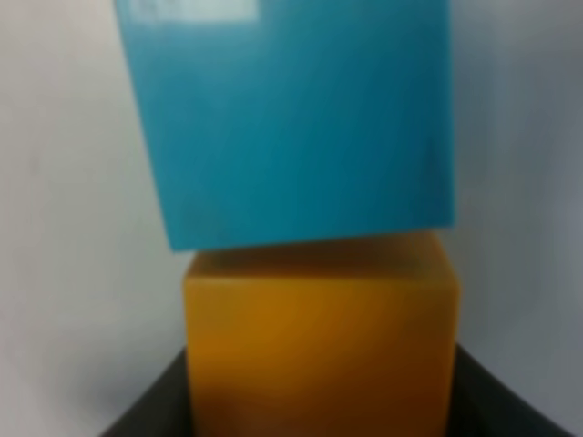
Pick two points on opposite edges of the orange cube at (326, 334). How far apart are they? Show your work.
Physical size ~ 3.9 cm
Endpoints: (187, 334), (455, 334)
Apparent size = 455 - 187 = 268 px
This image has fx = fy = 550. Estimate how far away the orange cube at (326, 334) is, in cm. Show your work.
Distance from the camera = focal length * physical size / apparent size = 550 * 3.9 / 268 = 8.0 cm
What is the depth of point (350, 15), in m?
0.068
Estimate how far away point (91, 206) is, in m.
0.112
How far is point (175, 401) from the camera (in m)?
0.096
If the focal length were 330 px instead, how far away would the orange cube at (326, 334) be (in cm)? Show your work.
Distance from the camera = focal length * physical size / apparent size = 330 * 3.9 / 268 = 4.8 cm
